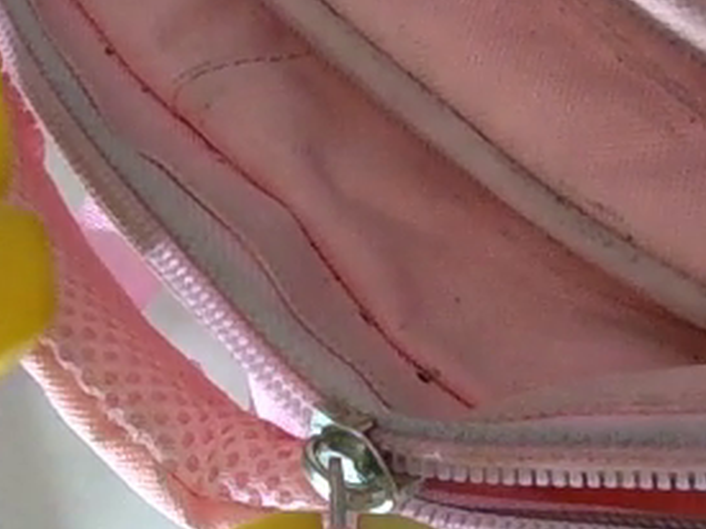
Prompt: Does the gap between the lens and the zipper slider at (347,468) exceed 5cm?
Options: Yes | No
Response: Yes

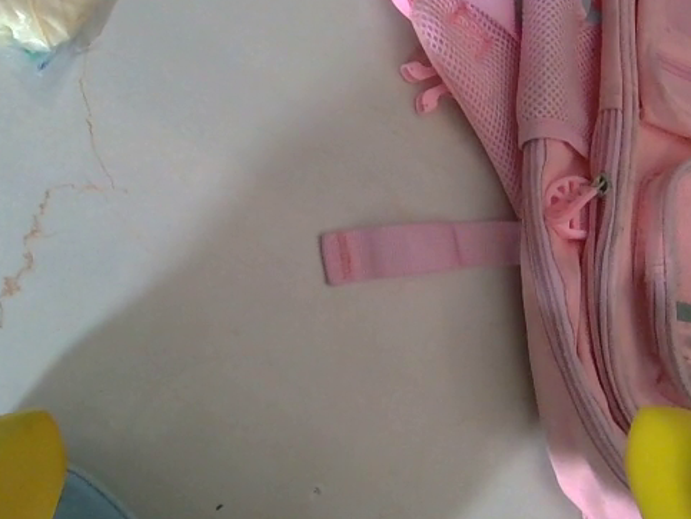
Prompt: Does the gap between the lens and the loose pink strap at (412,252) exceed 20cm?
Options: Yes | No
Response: Yes

